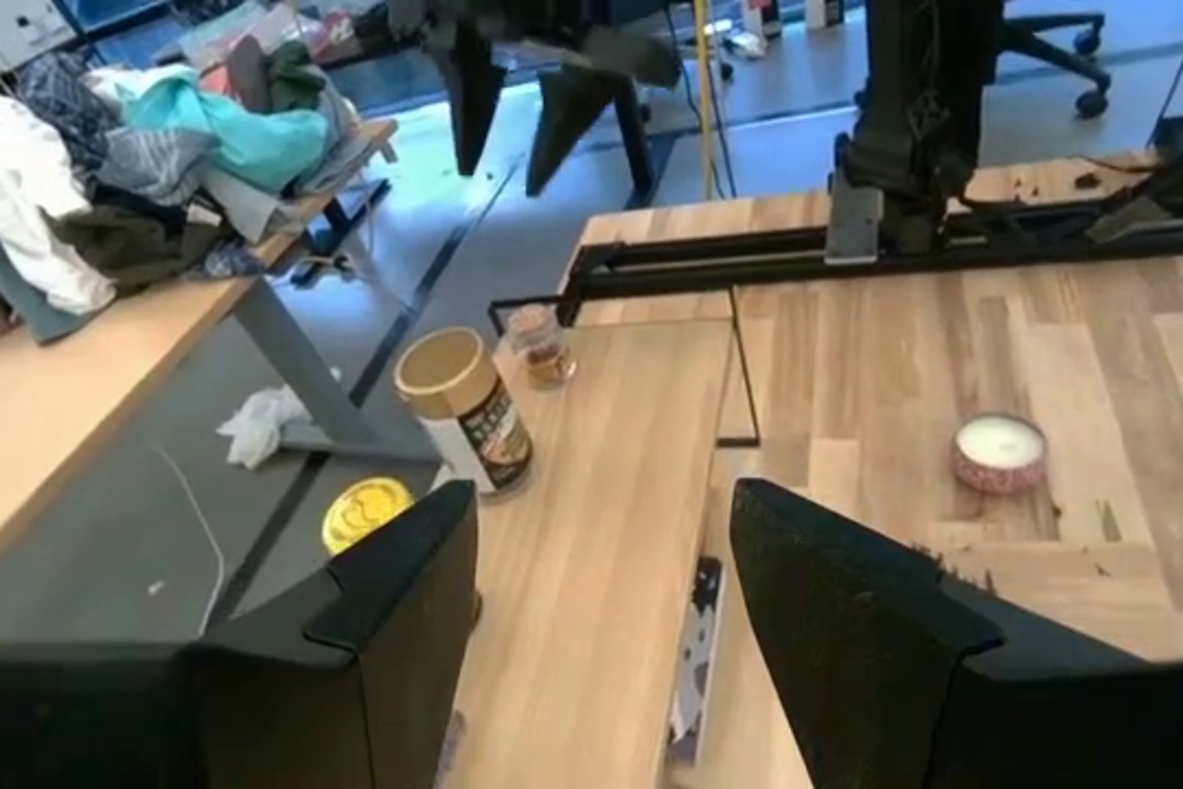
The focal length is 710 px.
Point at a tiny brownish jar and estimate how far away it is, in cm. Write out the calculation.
Location: (537, 338)
Edge pixels: (521, 310), (562, 383)
Span in pixels = sqrt((562 - 521)^2 + (383 - 310)^2) = 84 px
True span: about 6.6 cm
Distance = focal length * true span / span in pixels = 710 * 6.6 / 84 = 55.8 cm
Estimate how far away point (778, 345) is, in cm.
70.9
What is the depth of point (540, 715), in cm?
36.8
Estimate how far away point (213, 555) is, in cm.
178.2
